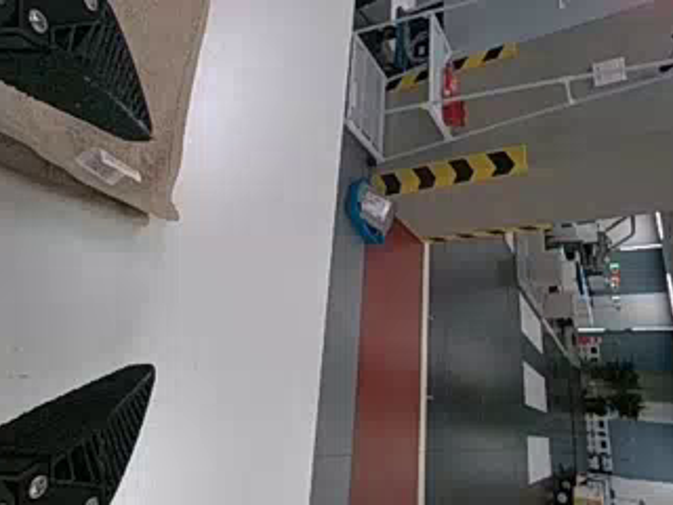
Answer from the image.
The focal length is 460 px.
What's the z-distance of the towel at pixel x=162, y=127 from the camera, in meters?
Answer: roughly 0.313 m
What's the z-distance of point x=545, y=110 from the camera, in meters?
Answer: roughly 1.952 m
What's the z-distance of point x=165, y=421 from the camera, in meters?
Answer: roughly 0.300 m
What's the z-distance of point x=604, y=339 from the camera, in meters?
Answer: roughly 12.856 m
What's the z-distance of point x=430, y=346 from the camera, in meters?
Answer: roughly 3.166 m
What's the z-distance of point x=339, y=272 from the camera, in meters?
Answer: roughly 2.160 m
